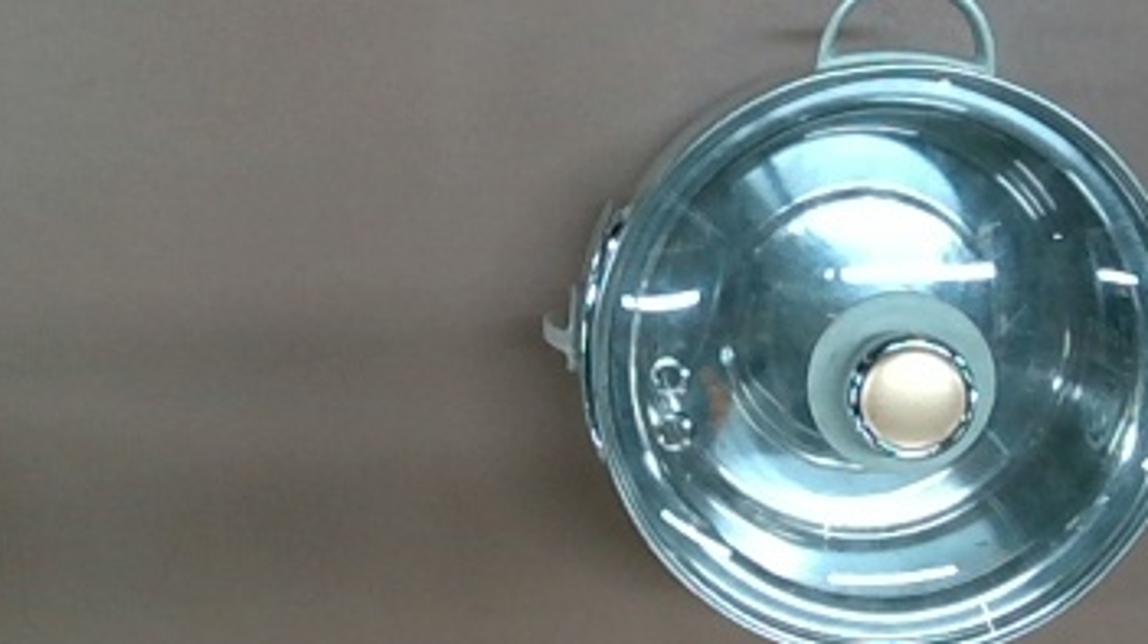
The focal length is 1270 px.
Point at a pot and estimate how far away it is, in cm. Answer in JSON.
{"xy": [901, 364], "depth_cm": 45.2}
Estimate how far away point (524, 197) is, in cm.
62.9
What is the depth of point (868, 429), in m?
0.46
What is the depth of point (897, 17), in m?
0.62
